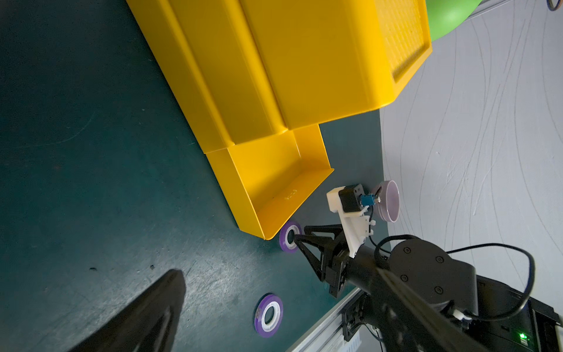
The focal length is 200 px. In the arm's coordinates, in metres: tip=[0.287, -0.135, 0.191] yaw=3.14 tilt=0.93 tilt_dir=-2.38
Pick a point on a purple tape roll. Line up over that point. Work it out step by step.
Purple tape roll: pixel (266, 330)
Going straight down, the gripper lands at: (170, 233)
Offset right in the image ≈ 0.143 m
Offset up in the image ≈ -0.155 m
Image right, in the arm's axes = (cos(yaw), sin(yaw)) = (cos(3.14), sin(3.14)) = (-1.000, 0.002)
Image up, in the arm's axes = (-sin(yaw), cos(yaw)) = (-0.002, -1.000)
Move = offset right * image right + offset up * image up = 0.143 * (-1.000, 0.002) + (-0.155) * (-0.002, -1.000) = (-0.143, 0.155) m
New position = tip + move = (0.287, -0.135) + (-0.143, 0.155) = (0.144, 0.020) m
Distance to move = sqrt((-0.143)^2 + 0.155^2) = 0.211 m
Already lined up (within 0.02 m)? 0.211 >= 0.02, so no
